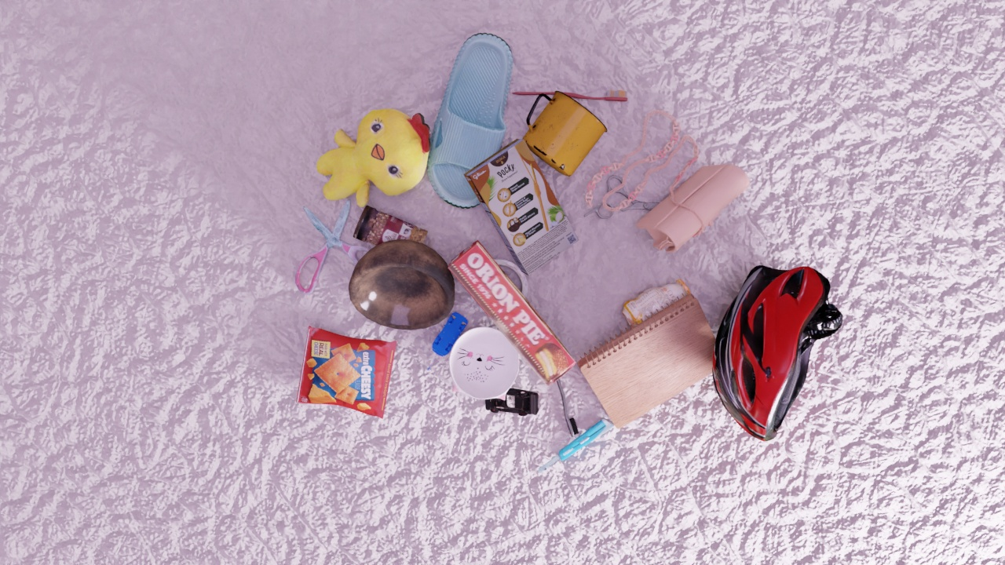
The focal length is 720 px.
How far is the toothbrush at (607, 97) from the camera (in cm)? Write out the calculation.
Opposite edges: (513, 94), (626, 94)
Real span across the view ≈ 17.9 cm
Span in the image = 626 - 513 = 113 px
Depth = focal length * real span / span in the image = 720 * 17.9 / 113 = 114.1 cm
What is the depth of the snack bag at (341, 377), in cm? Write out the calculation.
Opposite edges: (302, 365), (390, 381)
Real span across the view ≈ 14.4 cm
Span in the image = sqrt((390 - 302)^2 + (381 - 365)^2) = 89 px
Depth = focal length * real span / span in the image = 720 * 14.4 / 89 = 116.5 cm
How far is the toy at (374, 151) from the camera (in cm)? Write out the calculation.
Opposite edges: (316, 161), (427, 161)
Real span across the view ≈ 17.3 cm
Span in the image = 427 - 316 = 111 px
Depth = focal length * real span / span in the image = 720 * 17.3 / 111 = 112.2 cm
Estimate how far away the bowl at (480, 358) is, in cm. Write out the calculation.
Opposite edges: (484, 326), (484, 400)
Real span across the view ≈ 11.8 cm
Span in the image = 400 - 326 = 74 px
Depth = focal length * real span / span in the image = 720 * 11.8 / 74 = 114.8 cm
